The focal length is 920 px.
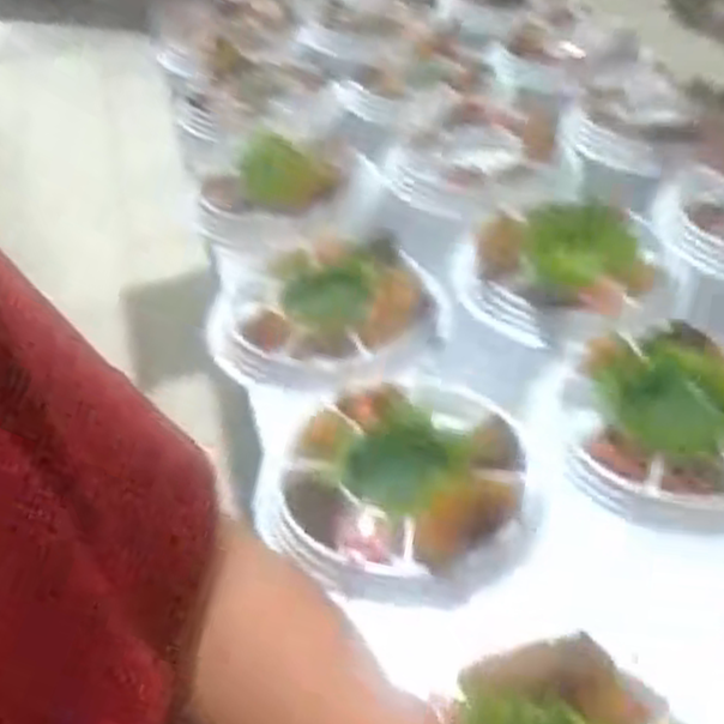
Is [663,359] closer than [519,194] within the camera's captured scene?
Yes

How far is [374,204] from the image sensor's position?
3.484 feet

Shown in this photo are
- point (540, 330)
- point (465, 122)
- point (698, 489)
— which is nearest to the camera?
point (698, 489)

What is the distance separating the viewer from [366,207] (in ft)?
3.49

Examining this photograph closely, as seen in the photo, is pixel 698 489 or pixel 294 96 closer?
pixel 698 489

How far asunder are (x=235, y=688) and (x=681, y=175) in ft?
3.06

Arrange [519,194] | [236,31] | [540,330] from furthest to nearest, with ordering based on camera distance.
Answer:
[236,31], [519,194], [540,330]

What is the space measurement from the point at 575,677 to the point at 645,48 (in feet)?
3.06

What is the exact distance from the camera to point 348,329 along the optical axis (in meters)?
0.86

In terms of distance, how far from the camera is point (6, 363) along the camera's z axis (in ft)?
0.99

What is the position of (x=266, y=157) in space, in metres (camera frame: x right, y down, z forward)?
(-0.125, -0.267, 1.194)

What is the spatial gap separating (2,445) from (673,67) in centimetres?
113.1

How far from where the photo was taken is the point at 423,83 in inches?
52.44

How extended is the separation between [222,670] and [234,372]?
546 millimetres

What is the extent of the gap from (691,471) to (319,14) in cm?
109.2

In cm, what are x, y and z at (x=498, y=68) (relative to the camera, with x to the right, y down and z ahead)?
(20.2, -43.4, 134.8)

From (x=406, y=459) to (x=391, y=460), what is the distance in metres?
0.01

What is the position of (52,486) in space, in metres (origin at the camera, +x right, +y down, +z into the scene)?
(-0.108, 0.043, 0.326)

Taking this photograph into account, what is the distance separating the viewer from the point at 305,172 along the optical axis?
1.15 m

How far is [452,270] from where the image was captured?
0.95m

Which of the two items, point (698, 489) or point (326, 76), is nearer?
point (698, 489)

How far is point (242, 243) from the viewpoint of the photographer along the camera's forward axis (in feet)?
3.41

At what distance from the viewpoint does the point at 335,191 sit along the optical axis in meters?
1.11
